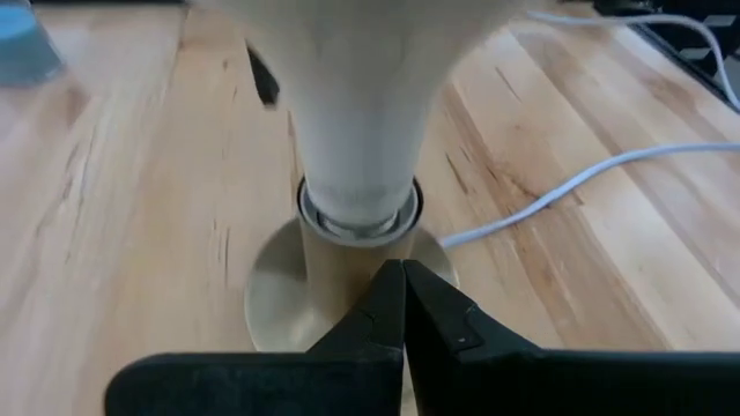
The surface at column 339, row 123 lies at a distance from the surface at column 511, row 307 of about 14 centimeters.
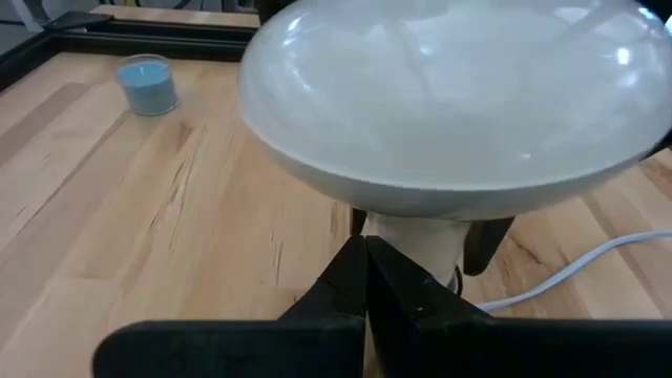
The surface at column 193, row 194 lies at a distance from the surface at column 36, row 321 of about 12 centimeters.
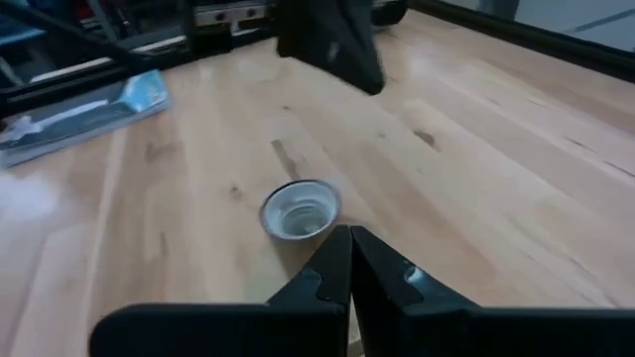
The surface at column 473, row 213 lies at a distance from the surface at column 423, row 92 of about 19 centimeters.
